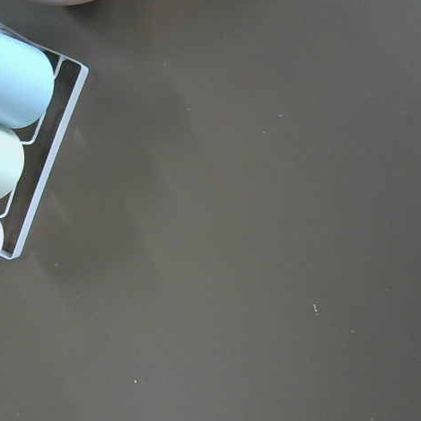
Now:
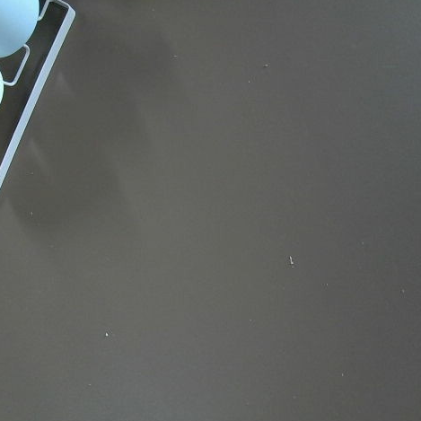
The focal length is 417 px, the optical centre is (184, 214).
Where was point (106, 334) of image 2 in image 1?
[133, 381]
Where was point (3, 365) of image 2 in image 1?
[35, 411]
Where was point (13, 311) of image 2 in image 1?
[43, 359]
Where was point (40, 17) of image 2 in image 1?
[55, 76]
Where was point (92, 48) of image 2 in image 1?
[107, 103]
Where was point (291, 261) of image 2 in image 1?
[315, 309]
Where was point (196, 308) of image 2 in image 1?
[220, 355]
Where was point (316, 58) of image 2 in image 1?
[331, 106]
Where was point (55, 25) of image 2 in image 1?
[69, 83]
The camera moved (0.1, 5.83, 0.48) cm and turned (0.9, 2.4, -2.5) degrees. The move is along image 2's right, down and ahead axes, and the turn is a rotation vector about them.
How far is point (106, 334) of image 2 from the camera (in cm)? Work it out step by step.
Match in image 1: (133, 381)
Lens distortion: small
With the camera's turn undone = (133, 381) rotated by (-0.9, -2.4, 2.5) degrees = (107, 387)
Parallax in y = 387 − 334 = 53 px
Pixels from centre = 387 − 214 = 173 px
Depth = (focal length × move down − pixels from centre × move ahead) ÷ parallax = (417 × 5.83 − 173 × 0.48) ÷ 53 = (2431.11 − 83.04) ÷ 53 = 2348.07 ÷ 53 = 44.3 cm
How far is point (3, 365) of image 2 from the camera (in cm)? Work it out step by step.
Match in image 1: (35, 411)
Lens distortion: small
With the camera's turn undone = (35, 411) rotated by (-0.9, -2.4, 2.5) degrees = (5, 415)
Parallax in y = 415 − 365 = 50 px
Pixels from centre = 415 − 214 = 201 px
Depth = (focal length × move down − pixels from centre × move ahead) ÷ parallax = (417 × 5.83 − 201 × 0.48) ÷ 50 = (2431.11 − 96.48) ÷ 50 = 2334.63 ÷ 50 = 46.7 cm
